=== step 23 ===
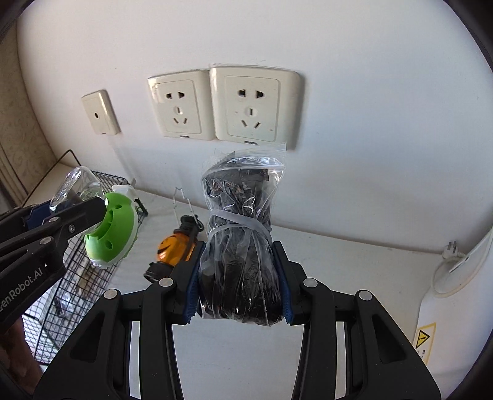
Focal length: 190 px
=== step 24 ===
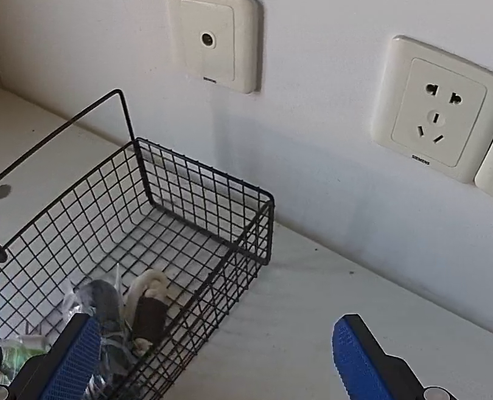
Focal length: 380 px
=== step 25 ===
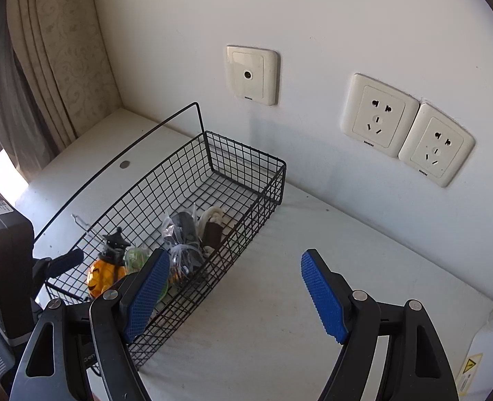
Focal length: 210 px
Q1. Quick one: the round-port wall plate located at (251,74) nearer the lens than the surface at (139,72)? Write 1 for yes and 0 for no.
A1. 1

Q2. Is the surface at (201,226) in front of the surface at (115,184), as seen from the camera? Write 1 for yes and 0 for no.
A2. 1

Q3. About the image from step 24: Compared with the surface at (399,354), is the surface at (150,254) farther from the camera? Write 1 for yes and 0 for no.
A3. 1

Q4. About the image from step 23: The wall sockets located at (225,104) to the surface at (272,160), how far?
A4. 9.8 cm

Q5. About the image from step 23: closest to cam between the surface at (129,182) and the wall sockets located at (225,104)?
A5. the wall sockets located at (225,104)

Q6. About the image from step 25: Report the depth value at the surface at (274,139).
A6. 33.3 cm

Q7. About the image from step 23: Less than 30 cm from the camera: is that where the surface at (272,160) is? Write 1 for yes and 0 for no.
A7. 1

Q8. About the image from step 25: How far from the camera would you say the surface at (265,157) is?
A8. 37.5 cm

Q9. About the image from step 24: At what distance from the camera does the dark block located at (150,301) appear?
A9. 30.2 cm

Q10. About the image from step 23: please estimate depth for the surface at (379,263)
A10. 22.2 cm

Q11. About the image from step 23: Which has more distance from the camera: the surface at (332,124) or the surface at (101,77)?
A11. the surface at (101,77)

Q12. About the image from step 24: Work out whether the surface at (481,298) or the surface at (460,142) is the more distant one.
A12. the surface at (481,298)

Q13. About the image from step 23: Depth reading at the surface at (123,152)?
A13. 29.5 cm

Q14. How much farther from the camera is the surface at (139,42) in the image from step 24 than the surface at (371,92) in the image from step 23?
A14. 22.1 cm

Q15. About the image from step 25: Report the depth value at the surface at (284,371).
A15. 19.7 cm

